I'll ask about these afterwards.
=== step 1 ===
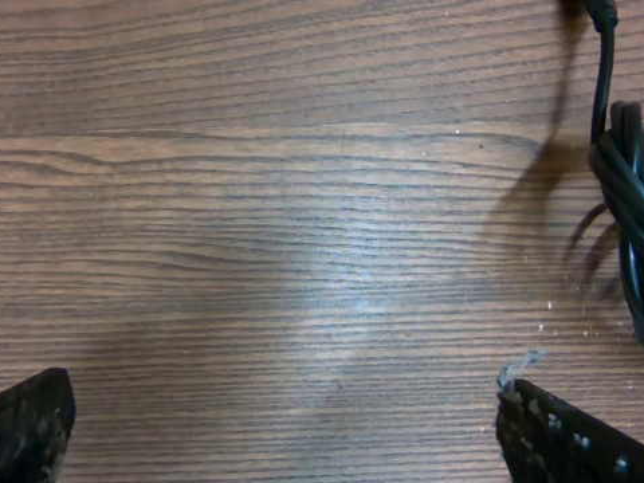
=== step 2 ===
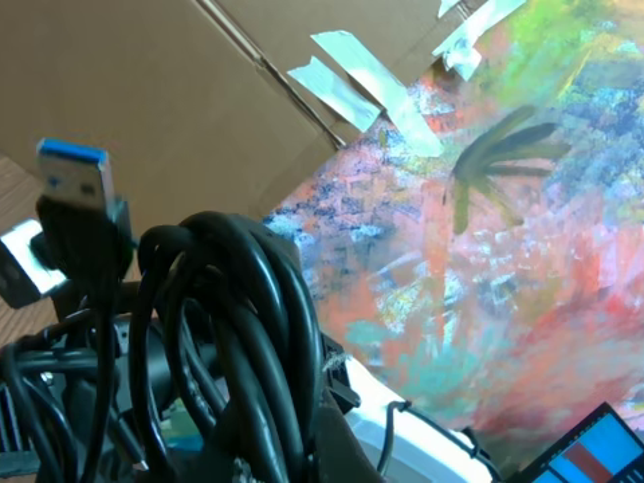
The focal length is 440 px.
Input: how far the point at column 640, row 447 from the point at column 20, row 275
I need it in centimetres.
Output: Approx. 157.2 centimetres
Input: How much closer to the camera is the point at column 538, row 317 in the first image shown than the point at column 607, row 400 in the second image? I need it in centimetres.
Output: 115.6 centimetres
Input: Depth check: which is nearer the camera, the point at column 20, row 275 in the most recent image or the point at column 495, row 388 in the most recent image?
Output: The point at column 20, row 275 in the most recent image
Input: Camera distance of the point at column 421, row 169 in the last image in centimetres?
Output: Approx. 90.7 centimetres
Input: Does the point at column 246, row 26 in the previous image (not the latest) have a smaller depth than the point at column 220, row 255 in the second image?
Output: No
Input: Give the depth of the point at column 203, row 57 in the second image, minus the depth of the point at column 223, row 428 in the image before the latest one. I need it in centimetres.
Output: 54.2 centimetres
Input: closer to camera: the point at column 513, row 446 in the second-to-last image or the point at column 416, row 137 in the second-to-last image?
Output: The point at column 513, row 446 in the second-to-last image
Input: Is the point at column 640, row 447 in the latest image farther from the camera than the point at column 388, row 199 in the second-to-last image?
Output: Yes
